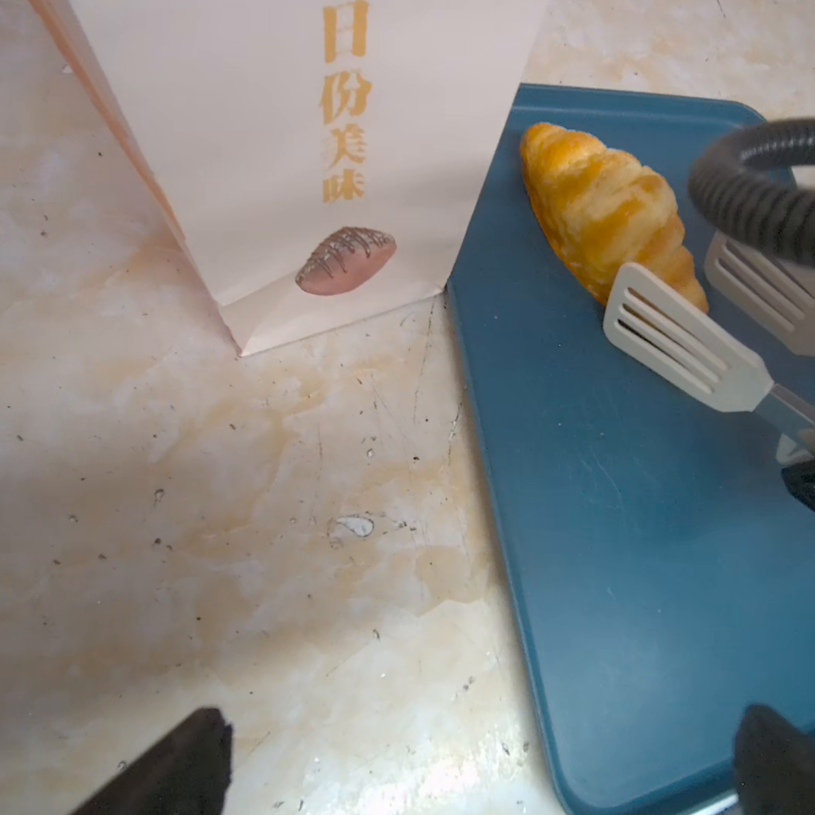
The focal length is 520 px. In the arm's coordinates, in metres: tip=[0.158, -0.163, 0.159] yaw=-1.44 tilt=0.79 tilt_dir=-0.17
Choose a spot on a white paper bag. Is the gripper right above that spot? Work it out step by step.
White paper bag: at (302, 110)
Going straight down, the gripper lands at: (377, 660)
Offset right in the picture ≈ -0.043 m
Offset up in the picture ≈ 0.142 m
Picture right, in the arm's axes = (cos(yaw), sin(yaw)) = (cos(-1.44), sin(-1.44)) = (0.130, -0.991)
Picture up, in the arm's axes = (-sin(yaw), cos(yaw)) = (0.991, 0.130)
Move = offset right · picture right + offset up · picture up = -0.043 · (0.130, -0.991) + 0.142 · (0.991, 0.130) = (0.135, 0.061) m
Goal = tip + move = (0.158, -0.163) + (0.135, 0.061) = (0.293, -0.102) m
Distance to move = √(0.135² + 0.061²) = 0.148 m
Lined up (within 0.02 m)? 0.148 ≥ 0.02, so no
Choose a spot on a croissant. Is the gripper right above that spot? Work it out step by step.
Croissant: at (601, 201)
Going straight down, the gripper lands at: (377, 660)
Offset right in the picture ≈ 0.093 m
Offset up in the picture ≈ 0.204 m
Picture right, in the arm's axes = (cos(yaw), sin(yaw)) = (cos(-1.44), sin(-1.44)) = (0.130, -0.991)
Picture up, in the arm's axes = (-sin(yaw), cos(yaw)) = (0.991, 0.130)
Move = offset right · picture right + offset up · picture up = 0.093 · (0.130, -0.991) + 0.204 · (0.991, 0.130) = (0.214, -0.066) m
Goal = tip + move = (0.158, -0.163) + (0.214, -0.066) = (0.372, -0.229) m
Distance to move = √(0.214² + (-0.066)²) = 0.224 m
Lined up (within 0.02 m)? 0.224 ≥ 0.02, so no
